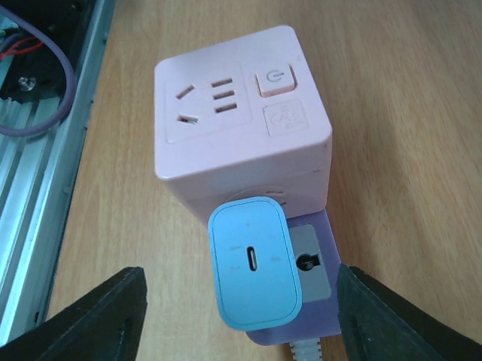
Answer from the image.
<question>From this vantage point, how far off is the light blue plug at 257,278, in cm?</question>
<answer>10 centimetres</answer>
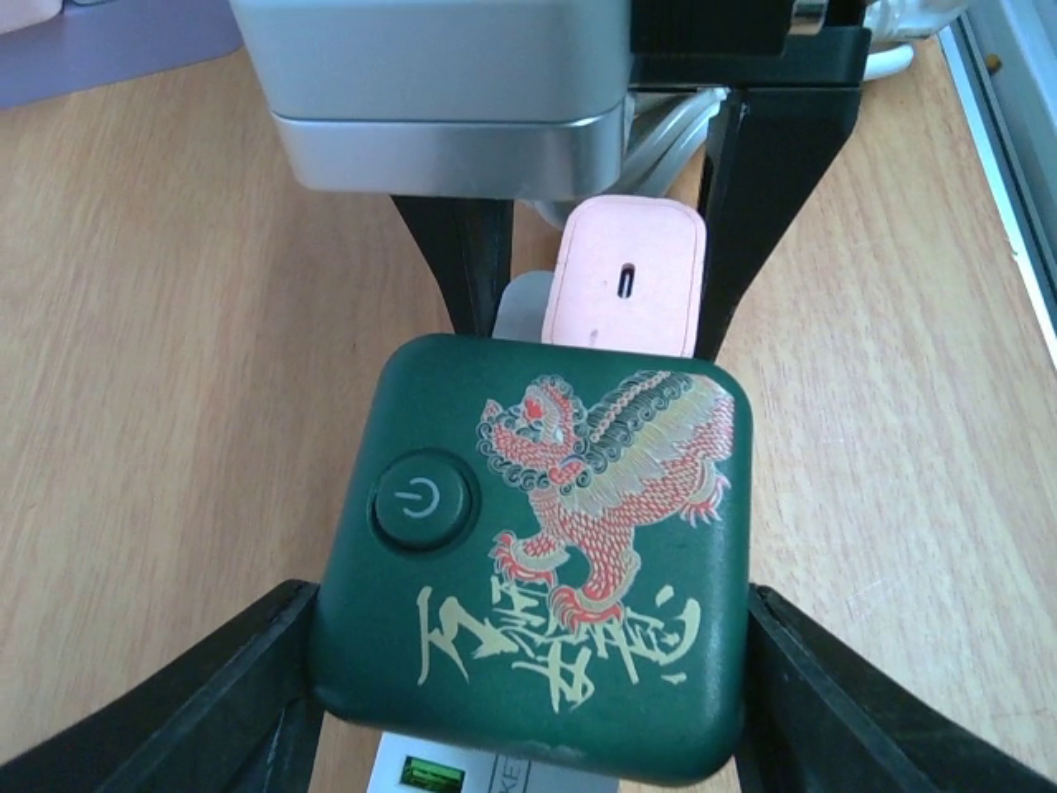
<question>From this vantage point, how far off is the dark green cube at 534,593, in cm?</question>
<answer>8 centimetres</answer>
